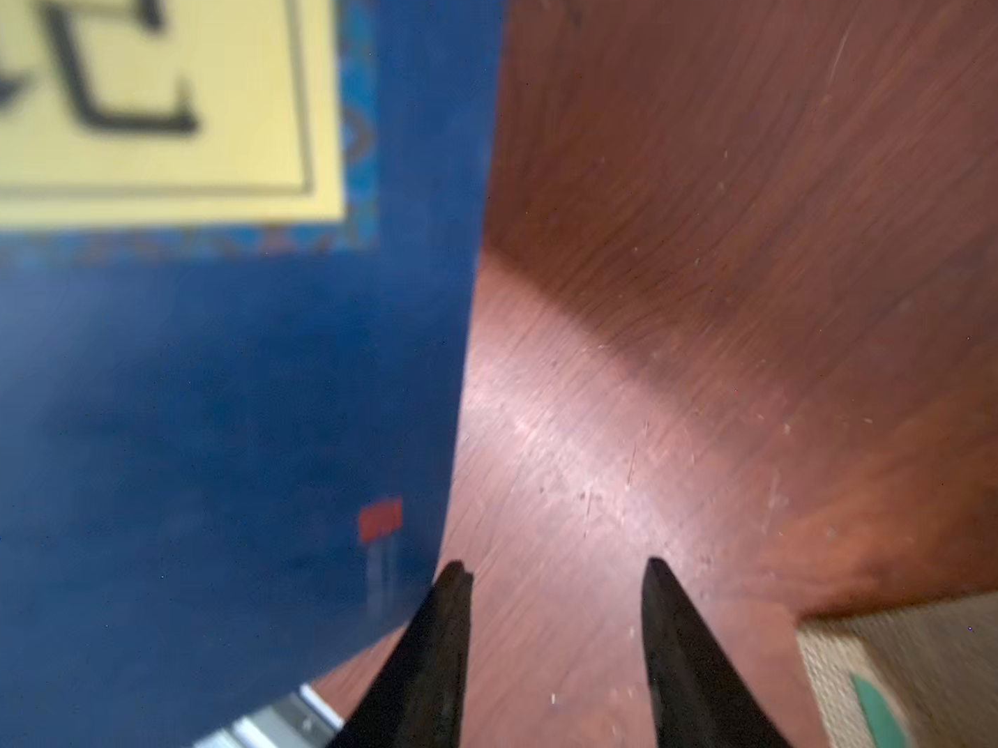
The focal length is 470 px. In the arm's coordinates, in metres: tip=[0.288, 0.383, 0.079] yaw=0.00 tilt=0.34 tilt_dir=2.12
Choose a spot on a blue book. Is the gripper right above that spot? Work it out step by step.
Blue book: pixel (202, 95)
Going straight down, the gripper lands at: (606, 445)
Error right in the image ≈ -0.028 m
Error up in the image ≈ 0.079 m
Image right, in the arm's axes = (cos(yaw), sin(yaw)) = (cos(0.00), sin(0.00)) = (1.000, 0.000)
Image up, in the arm's axes = (-sin(yaw), cos(yaw)) = (0.000, 1.000)
Move = error right × image right + error up × image up = -0.028 × (1.000, 0.000) + 0.079 × (0.000, 1.000) = (-0.028, 0.079) m
Target = tip + move = (0.288, 0.383) + (-0.028, 0.079) = (0.260, 0.462) m
Length of the move = √((-0.028)² + 0.079²) = 0.084 m
Lined up (within 0.02 m)? 0.084 ≥ 0.02, so no
